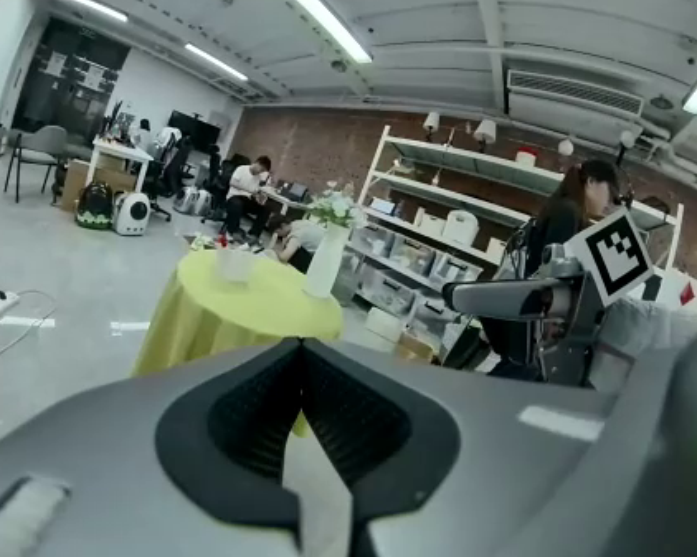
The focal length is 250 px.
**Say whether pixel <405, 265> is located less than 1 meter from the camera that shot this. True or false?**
false

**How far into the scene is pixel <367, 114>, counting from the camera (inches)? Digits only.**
127.8

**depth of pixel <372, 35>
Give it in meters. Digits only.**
1.938

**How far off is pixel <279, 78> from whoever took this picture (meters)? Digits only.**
3.575

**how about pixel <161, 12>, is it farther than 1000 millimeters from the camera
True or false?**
true

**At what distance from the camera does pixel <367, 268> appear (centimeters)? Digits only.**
333.3

